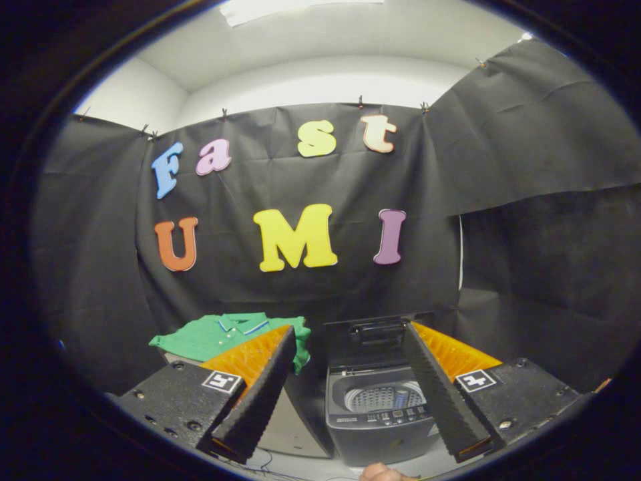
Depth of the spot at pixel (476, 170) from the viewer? roughly 61.6cm
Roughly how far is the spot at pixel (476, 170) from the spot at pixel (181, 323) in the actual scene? roughly 176.6cm
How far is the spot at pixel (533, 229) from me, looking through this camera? roughly 48.3cm
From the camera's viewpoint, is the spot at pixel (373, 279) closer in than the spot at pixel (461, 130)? no
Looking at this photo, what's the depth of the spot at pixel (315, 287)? roughly 102.8cm
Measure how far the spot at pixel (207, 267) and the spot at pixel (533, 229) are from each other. roughly 147.6cm
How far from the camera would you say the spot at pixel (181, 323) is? roughly 102.8cm
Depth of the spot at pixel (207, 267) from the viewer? roughly 101.7cm
